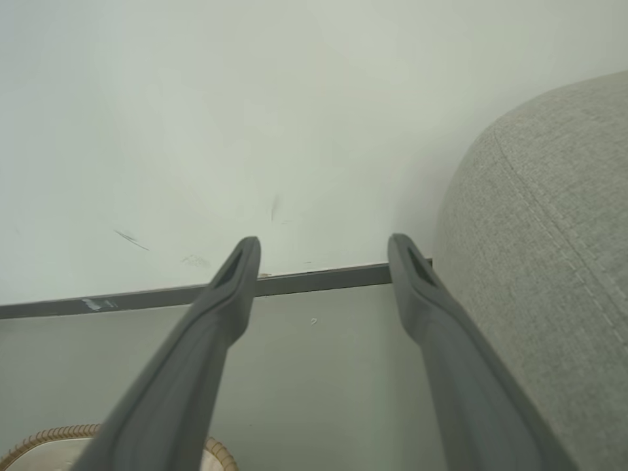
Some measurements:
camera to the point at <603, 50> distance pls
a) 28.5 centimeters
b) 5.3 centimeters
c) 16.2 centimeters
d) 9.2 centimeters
a) 28.5 centimeters
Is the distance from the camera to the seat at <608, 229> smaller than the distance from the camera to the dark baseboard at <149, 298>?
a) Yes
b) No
a) Yes
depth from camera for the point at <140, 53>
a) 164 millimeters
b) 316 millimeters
b) 316 millimeters
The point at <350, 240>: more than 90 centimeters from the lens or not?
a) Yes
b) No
b) No
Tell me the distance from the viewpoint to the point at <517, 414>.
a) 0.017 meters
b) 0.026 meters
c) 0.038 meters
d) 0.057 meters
d) 0.057 meters
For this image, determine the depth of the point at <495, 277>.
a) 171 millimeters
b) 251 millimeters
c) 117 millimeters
a) 171 millimeters
